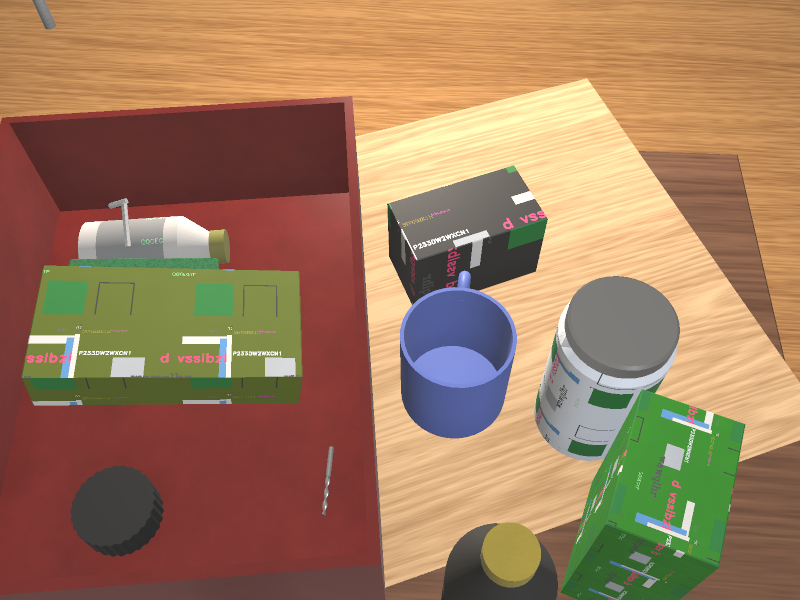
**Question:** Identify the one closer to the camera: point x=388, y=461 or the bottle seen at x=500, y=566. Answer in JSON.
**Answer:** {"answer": "bottle seen at x=500, y=566"}

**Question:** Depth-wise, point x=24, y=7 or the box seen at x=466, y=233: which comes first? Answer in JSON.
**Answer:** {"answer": "box seen at x=466, y=233"}

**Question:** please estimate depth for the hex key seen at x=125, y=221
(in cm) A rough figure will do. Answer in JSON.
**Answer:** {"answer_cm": 67}

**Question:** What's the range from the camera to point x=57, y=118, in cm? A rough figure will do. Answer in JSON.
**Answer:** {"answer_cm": 67}

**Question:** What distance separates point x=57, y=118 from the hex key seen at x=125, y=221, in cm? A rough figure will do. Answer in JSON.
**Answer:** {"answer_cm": 11}

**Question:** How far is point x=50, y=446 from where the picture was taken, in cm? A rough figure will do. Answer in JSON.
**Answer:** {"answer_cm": 63}

